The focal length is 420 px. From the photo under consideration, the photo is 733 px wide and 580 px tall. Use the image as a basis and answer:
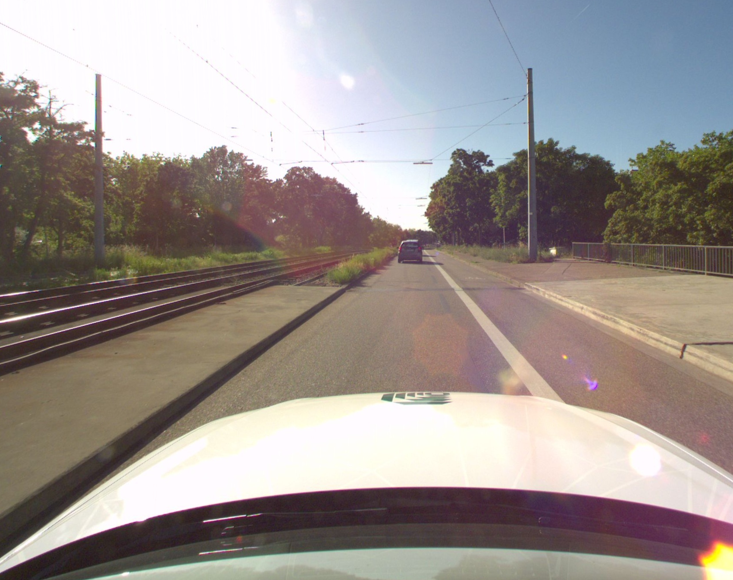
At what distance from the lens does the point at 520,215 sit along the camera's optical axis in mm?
36635

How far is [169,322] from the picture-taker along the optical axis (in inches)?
292

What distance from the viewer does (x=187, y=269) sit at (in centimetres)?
1934

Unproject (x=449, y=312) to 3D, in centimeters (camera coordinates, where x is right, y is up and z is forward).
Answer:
(173, -44, 858)

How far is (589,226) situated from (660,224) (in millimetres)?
14901

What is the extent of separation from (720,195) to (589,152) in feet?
72.0

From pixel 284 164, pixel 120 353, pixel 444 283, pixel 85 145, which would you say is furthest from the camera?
pixel 284 164

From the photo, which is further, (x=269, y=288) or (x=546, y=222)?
(x=546, y=222)

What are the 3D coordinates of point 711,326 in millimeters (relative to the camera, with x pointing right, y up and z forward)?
(5170, -556, 5884)

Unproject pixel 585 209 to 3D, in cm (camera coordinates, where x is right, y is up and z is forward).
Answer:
(1774, 637, 3158)

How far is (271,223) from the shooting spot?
216 ft

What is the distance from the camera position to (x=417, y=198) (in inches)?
2268

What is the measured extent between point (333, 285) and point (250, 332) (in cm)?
702

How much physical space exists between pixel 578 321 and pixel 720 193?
12.3 m

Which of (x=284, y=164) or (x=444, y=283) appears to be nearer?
(x=444, y=283)

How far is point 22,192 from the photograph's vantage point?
67.1 ft

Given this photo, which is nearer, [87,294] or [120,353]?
[120,353]

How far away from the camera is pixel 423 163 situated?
33.3 metres

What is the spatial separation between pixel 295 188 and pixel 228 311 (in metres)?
61.1

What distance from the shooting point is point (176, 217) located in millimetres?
41779

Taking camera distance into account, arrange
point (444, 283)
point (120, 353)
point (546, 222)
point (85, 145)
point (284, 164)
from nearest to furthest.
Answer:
point (120, 353), point (444, 283), point (85, 145), point (284, 164), point (546, 222)

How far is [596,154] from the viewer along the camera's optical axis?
32.6 meters

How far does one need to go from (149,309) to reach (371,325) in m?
4.45
